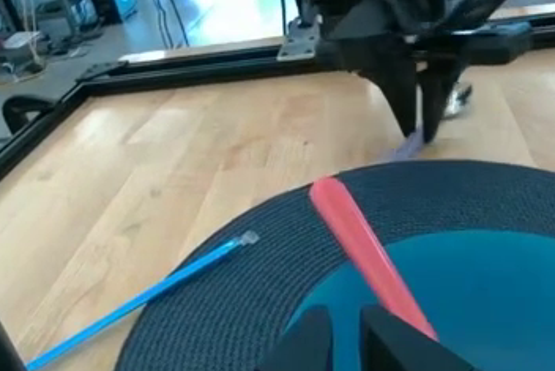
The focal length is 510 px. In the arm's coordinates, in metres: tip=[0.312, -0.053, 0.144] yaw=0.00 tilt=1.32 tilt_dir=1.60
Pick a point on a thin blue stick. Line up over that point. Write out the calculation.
Thin blue stick: pixel (248, 236)
Going straight down, the gripper lands: below the image
Offset right in the image ≈ -0.062 m
Offset up in the image ≈ 0.237 m
Image right, in the arm's axes = (cos(yaw), sin(yaw)) = (cos(0.00), sin(0.00)) = (1.000, 0.000)
Image up, in the arm's axes = (-sin(yaw), cos(yaw)) = (0.000, 1.000)
Move = offset right × image right + offset up × image up = -0.062 × (1.000, 0.000) + 0.237 × (0.000, 1.000) = (-0.062, 0.237) m
Target = tip + move = (0.312, -0.053) + (-0.062, 0.237) = (0.250, 0.184) m
Distance to move = √((-0.062)² + 0.237²) = 0.245 m
Lined up before the move (within 0.02 m)? 0.245 ≥ 0.02, so no
